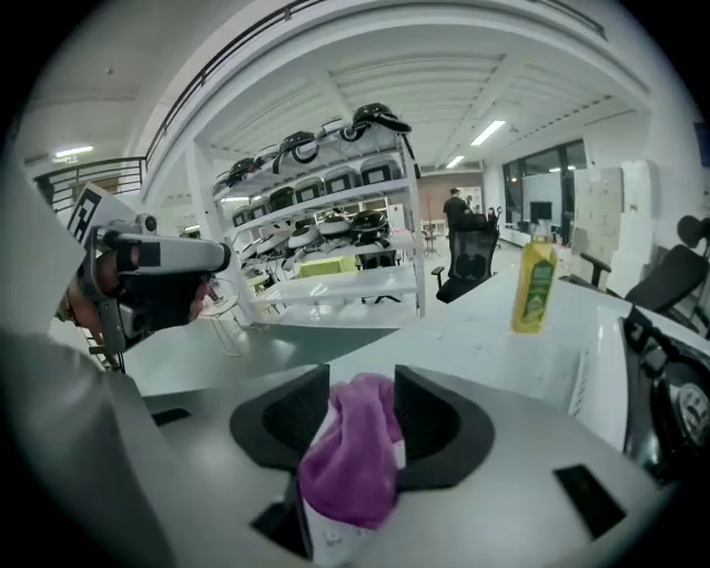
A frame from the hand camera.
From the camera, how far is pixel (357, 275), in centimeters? around 183.0 cm
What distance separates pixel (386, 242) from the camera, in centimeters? around 111.1 cm
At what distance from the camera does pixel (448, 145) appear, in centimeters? around 312.3 cm
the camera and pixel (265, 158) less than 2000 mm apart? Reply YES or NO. YES
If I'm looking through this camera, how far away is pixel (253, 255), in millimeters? around 1643 mm
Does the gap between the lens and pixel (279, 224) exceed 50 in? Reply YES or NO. YES
